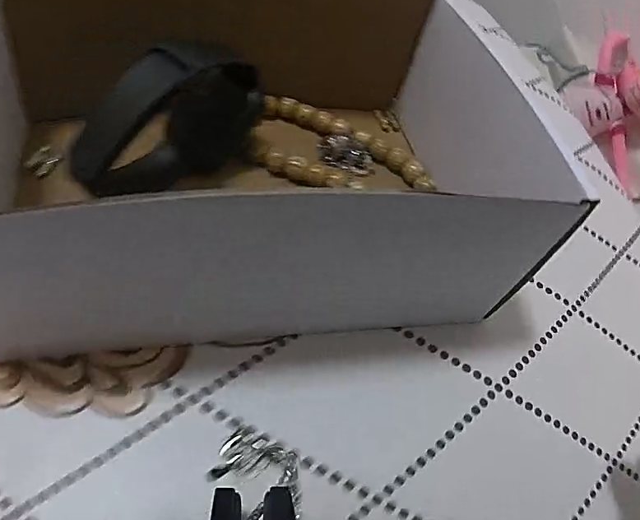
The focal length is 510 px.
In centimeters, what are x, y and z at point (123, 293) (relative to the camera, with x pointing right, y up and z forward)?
(-4.8, -0.7, 11.8)

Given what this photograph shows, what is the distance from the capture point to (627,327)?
0.669ft

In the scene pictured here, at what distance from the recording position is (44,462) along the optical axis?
0.388ft

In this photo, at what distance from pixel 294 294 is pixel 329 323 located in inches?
0.97

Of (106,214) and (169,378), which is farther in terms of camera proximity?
(169,378)

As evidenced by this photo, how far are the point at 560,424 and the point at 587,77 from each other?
734 mm

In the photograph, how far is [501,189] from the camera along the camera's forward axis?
0.168 metres

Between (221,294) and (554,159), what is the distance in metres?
0.106

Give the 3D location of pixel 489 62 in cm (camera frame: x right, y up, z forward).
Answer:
(6.1, 7.3, 16.5)

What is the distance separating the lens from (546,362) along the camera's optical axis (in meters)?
0.180

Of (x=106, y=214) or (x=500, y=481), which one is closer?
(x=106, y=214)

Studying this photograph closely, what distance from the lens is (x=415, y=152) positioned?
0.222m

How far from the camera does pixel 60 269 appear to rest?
10.4cm

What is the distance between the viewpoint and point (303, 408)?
147 millimetres

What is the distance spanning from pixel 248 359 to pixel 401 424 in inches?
2.06

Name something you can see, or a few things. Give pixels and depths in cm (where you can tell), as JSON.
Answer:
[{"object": "beige bead necklace", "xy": [325, 157]}, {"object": "black band", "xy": [161, 120]}, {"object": "white cardboard box", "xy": [211, 272], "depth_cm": 12.0}, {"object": "silver chain", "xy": [255, 457]}]

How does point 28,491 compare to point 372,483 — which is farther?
point 372,483

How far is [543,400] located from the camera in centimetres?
17.0
